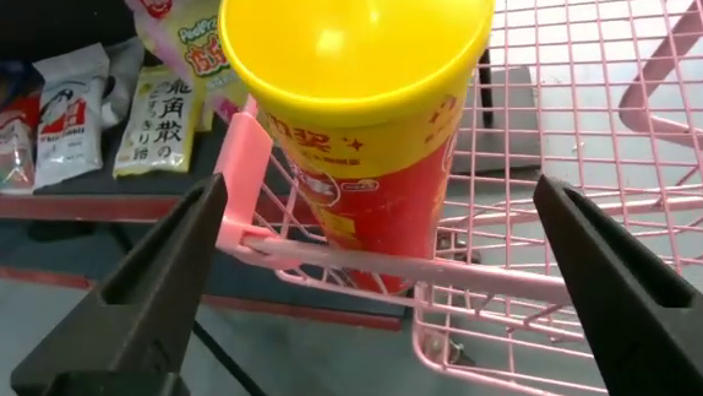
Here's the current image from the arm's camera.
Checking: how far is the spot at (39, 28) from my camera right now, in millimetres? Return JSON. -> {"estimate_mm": 698}
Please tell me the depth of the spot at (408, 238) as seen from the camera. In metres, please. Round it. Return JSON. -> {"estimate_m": 0.15}
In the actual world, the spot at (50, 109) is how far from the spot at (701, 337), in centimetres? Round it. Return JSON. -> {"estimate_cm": 78}
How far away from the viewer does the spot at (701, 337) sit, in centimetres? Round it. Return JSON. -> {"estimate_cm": 7}
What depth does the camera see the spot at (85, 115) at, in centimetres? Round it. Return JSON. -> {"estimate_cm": 59}
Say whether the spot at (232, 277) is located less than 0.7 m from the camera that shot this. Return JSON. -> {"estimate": false}
